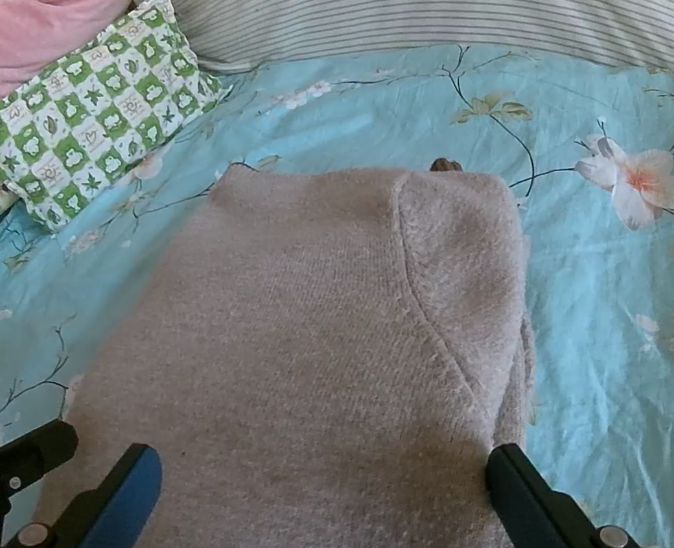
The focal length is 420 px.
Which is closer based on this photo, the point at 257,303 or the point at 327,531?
the point at 327,531

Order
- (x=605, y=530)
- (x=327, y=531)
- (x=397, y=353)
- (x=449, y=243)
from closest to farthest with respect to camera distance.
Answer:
(x=605, y=530), (x=327, y=531), (x=397, y=353), (x=449, y=243)

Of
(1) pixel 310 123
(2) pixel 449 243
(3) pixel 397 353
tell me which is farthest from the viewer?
(1) pixel 310 123

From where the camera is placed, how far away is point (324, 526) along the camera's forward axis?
0.12m

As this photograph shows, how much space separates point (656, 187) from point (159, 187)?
1.598 ft

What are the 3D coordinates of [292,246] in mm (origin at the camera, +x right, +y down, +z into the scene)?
(-23, -15, 218)

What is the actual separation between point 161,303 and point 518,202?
0.768 feet

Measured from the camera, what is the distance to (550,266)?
22.5 cm

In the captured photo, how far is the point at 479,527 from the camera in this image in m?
0.10

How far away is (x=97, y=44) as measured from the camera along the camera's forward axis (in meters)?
0.45

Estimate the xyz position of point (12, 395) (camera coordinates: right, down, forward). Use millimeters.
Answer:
(-269, 92, 263)

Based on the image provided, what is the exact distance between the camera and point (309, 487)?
0.428 ft

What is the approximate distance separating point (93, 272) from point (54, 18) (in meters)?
0.36

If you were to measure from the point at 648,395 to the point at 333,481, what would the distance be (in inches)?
6.07

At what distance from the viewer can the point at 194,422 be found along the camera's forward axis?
6.23 inches

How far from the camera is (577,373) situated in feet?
0.58

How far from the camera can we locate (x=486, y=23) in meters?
0.41

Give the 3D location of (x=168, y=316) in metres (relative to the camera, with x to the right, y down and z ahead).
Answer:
(-0.087, 0.020, 0.205)

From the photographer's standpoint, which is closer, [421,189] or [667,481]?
[667,481]

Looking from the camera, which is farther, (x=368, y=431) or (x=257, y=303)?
(x=257, y=303)

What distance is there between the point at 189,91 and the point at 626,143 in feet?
1.74

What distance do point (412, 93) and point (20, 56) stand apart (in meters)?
0.48

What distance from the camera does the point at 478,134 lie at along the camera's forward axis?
12.94 inches
